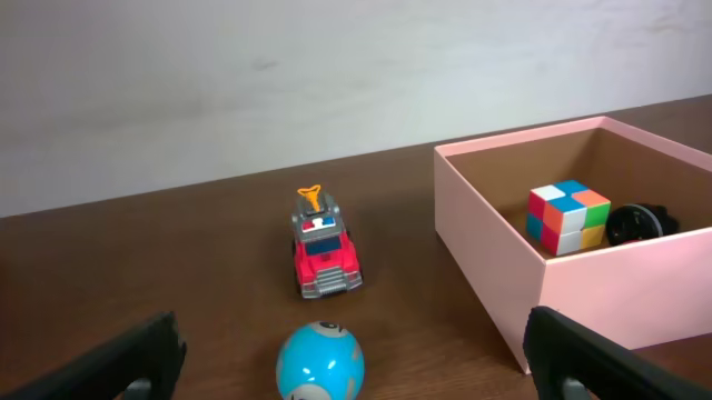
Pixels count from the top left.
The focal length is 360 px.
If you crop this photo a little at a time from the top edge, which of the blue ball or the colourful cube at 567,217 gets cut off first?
the colourful cube
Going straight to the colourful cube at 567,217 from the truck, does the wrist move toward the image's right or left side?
right
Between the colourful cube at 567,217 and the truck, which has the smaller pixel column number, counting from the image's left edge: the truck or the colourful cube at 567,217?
the truck
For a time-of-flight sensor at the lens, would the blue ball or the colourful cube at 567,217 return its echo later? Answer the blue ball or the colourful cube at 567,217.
the colourful cube
